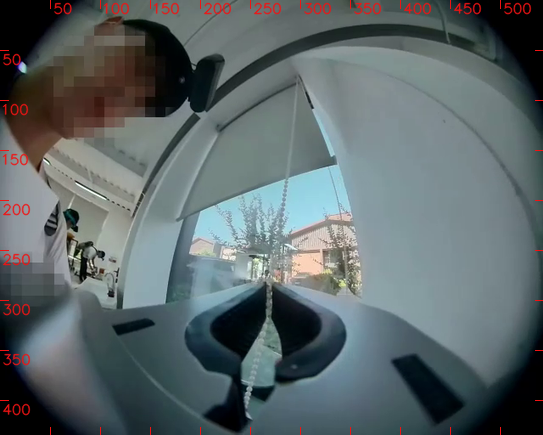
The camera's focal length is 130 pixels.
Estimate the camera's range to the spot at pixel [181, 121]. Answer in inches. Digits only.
38.0
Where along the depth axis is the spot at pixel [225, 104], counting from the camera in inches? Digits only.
31.1
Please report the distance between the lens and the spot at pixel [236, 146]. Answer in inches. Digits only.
21.9
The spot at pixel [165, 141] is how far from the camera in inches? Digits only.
45.1
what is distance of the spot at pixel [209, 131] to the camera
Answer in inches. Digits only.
33.4
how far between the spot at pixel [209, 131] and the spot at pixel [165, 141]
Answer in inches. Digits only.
33.9
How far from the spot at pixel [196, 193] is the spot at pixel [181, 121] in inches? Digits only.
42.7
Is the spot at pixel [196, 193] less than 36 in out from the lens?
Yes.
